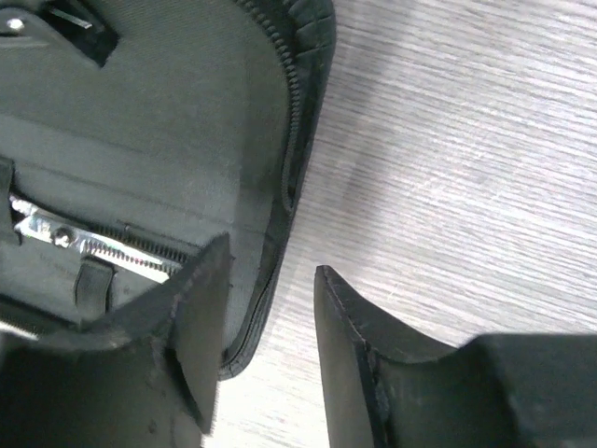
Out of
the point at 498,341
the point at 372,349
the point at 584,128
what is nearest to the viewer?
the point at 498,341

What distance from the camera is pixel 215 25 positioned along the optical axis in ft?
0.371

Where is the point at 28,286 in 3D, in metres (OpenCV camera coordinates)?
(-0.134, 0.031, 0.192)

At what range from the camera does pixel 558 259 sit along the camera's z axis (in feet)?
0.508

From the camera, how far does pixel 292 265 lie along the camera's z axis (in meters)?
0.174

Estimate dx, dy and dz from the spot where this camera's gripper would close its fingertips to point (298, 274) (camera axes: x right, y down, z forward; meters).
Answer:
(0.012, 0.005, 0.026)

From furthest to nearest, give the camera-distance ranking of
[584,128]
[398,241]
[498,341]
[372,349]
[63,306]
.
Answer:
[63,306]
[398,241]
[584,128]
[372,349]
[498,341]

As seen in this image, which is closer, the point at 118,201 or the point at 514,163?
the point at 514,163

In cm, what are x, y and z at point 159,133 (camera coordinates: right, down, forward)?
(-5.2, -3.3, 14.6)

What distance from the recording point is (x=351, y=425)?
77 millimetres

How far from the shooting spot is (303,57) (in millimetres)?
111

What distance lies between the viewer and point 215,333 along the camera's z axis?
0.121 m

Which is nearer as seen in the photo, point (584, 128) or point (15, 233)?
point (584, 128)

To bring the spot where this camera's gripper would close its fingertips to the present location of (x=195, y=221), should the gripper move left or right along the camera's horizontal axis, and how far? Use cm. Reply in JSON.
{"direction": "left", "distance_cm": 3.1}

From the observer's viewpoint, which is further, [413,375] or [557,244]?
[557,244]

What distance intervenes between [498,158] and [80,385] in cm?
14.1

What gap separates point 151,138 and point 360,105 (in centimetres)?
7.7

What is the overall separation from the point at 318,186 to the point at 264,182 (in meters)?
0.021

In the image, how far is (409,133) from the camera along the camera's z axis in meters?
0.142

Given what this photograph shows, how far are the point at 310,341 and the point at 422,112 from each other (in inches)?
4.44

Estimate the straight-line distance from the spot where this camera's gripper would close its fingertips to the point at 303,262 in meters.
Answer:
0.027

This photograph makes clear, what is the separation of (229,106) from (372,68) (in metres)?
0.049

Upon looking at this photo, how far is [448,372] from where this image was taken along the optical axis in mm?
42

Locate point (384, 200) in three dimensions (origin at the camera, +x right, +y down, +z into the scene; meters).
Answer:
(0.032, -0.009, 0.155)

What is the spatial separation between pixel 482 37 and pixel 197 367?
0.412 ft

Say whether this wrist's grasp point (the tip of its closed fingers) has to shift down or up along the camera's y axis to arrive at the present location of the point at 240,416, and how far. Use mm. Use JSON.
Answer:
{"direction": "down", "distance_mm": 91}

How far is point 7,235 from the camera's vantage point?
0.586ft
